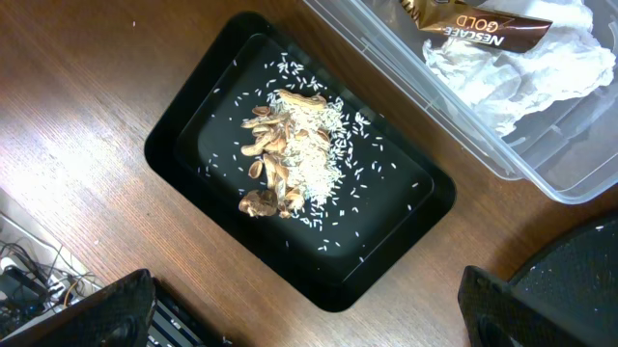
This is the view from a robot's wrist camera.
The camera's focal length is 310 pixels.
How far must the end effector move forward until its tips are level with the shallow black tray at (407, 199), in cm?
21.8 cm.
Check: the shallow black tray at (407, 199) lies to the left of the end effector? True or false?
False.
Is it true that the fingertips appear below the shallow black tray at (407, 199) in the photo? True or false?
True.
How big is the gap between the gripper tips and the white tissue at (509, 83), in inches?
11.5 in.
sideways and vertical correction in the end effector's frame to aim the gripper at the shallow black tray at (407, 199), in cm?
Right: 10.4 cm, down: 9.9 cm.
